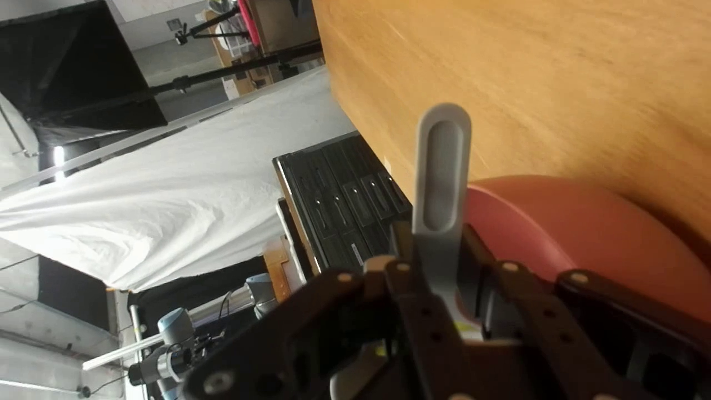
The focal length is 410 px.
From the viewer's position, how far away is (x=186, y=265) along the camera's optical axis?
2651 mm

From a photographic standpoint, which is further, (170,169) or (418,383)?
(170,169)

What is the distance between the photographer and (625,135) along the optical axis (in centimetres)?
17.5

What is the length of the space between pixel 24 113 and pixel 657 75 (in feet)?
4.488

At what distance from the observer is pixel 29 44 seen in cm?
111.1

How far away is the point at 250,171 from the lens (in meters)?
2.103

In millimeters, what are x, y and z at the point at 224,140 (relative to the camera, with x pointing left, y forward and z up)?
(616, 1887, 285)

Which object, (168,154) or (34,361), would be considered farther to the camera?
(34,361)

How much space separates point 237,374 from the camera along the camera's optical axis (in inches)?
3.30

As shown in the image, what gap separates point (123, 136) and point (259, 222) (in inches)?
35.65

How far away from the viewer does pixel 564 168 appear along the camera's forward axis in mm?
220

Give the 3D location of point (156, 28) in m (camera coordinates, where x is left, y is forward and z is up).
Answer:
(2.605, 5.293, 2.257)

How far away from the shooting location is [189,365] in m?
1.362

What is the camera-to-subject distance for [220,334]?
1.892 metres

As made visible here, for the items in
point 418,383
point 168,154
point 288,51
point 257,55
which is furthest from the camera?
point 257,55

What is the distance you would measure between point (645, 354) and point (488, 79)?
0.194 meters

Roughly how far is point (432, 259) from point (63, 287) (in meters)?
5.743

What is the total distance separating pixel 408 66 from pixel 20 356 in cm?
511.9

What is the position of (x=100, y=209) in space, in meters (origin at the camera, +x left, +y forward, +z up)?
(1.272, 2.024, -0.039)

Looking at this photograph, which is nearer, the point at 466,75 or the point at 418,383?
the point at 418,383

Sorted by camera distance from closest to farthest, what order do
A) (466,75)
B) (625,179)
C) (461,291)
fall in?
(461,291)
(625,179)
(466,75)

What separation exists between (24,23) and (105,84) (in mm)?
240

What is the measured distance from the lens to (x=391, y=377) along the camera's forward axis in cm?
8.6
